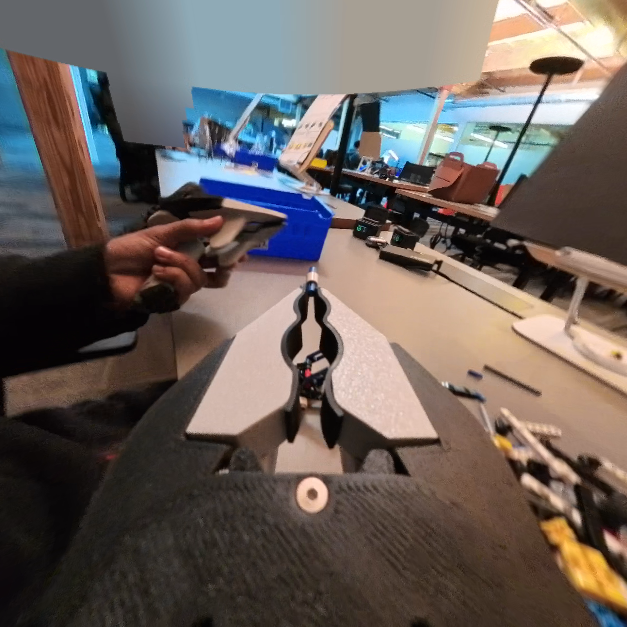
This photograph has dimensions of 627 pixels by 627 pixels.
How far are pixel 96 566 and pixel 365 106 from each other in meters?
3.201

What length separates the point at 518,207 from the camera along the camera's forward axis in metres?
0.450

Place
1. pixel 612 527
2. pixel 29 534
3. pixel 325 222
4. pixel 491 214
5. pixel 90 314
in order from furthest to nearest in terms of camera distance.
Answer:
pixel 491 214 → pixel 325 222 → pixel 90 314 → pixel 612 527 → pixel 29 534

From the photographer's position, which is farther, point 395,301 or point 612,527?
point 395,301

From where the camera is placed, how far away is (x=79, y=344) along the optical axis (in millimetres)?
275

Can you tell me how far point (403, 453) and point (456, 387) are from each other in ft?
0.913

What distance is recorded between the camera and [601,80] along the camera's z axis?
14.358ft

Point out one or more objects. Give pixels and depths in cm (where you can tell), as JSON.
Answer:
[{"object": "small blue-and-white pin", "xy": [311, 283]}, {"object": "blue bin", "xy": [292, 224]}, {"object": "grey counter", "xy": [424, 315], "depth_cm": 44.7}]

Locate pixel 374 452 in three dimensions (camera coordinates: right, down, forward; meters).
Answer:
(0.014, 0.032, 0.060)

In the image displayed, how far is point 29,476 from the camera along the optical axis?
0.166 metres

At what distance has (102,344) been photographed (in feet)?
1.056

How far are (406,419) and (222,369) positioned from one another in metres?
0.056

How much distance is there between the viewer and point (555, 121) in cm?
483.8

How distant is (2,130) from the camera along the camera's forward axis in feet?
12.503

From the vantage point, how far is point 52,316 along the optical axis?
24.3 cm

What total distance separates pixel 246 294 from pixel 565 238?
48.3cm

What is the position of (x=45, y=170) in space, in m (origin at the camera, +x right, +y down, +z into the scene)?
(-1.344, -0.718, 1.319)

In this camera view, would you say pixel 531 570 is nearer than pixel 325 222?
Yes
